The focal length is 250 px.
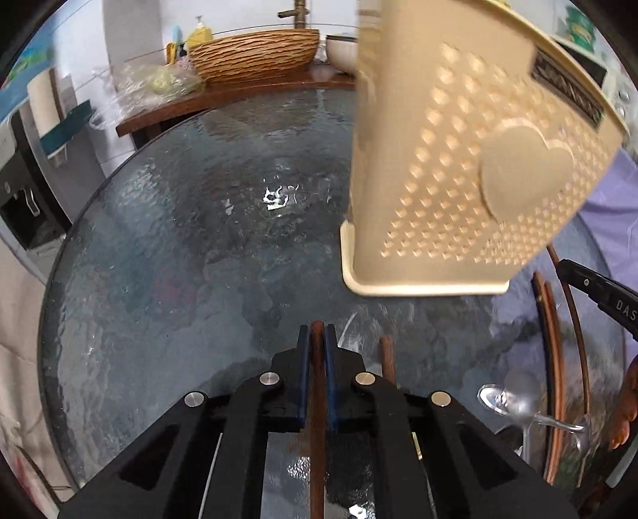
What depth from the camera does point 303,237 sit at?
0.18 metres

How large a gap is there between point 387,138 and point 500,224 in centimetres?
7.4

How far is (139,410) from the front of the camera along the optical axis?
0.10 m

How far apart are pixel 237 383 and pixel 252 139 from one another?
27.9 centimetres

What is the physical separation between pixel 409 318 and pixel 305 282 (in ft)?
0.23

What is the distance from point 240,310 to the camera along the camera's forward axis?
14.3 cm

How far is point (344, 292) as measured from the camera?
0.15m

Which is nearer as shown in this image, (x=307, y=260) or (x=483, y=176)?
(x=483, y=176)

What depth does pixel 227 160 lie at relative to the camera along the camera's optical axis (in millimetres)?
244

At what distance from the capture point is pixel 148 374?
0.376 feet

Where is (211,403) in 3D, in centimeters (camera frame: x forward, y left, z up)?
(6.2, 3.3, -4.2)

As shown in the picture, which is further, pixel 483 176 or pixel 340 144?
pixel 340 144

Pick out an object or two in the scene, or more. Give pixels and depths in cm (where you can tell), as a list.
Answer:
- glass bench [199, 240]
- metal spoon [514, 403]
- cream utensil holder [458, 167]: 7.5 cm
- dark brown chopstick [316, 399]

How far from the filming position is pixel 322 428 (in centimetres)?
10.2

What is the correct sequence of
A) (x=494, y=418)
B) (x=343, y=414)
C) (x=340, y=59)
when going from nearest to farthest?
(x=343, y=414) → (x=494, y=418) → (x=340, y=59)

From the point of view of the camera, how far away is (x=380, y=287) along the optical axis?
0.484 feet

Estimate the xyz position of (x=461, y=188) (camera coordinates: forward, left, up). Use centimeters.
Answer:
(8.3, -5.8, 3.3)

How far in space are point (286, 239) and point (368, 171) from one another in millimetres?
96
